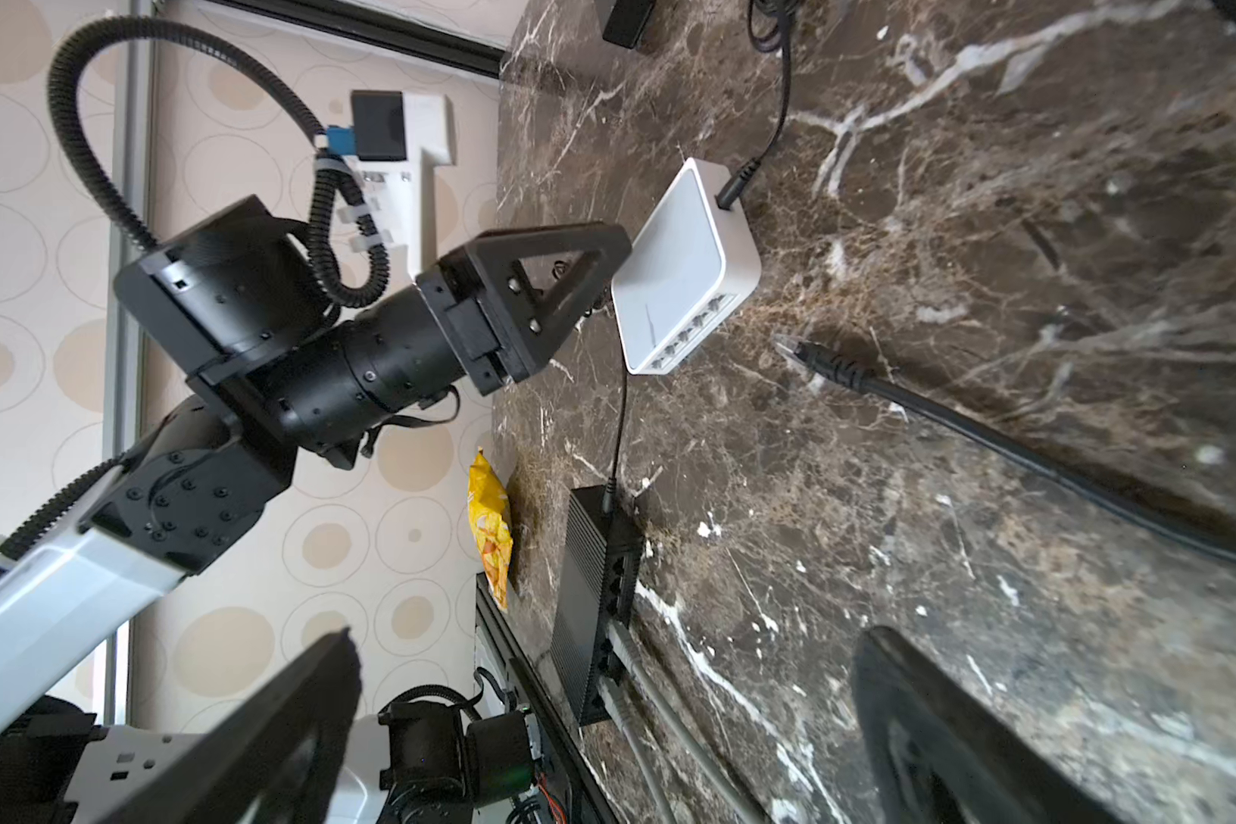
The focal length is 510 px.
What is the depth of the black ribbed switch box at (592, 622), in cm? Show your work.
True span ≈ 14.3 cm
Endpoints: (579, 725), (607, 516)
Span in pixels = √((607 - 579)² + (725 - 516)²) = 211 px
Distance from the camera = focal length · true span / span in pixels = 510 · 14.3 / 211 = 34.6 cm
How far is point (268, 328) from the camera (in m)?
0.24
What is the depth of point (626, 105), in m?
0.37
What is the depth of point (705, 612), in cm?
27.1
